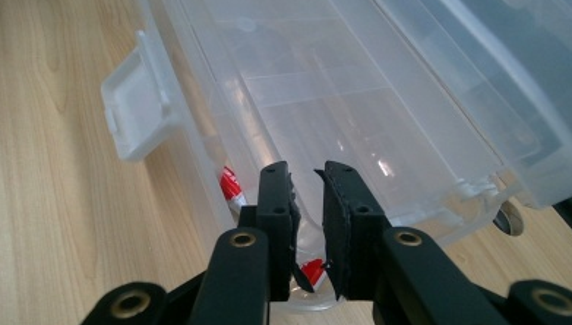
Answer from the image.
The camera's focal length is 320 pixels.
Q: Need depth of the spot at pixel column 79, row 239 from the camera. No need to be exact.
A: About 8 inches from the camera.
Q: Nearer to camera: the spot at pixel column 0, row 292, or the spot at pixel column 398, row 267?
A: The spot at pixel column 398, row 267 is the nearer one.
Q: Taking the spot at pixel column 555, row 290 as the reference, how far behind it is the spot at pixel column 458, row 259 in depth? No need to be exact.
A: That's about 10 inches.
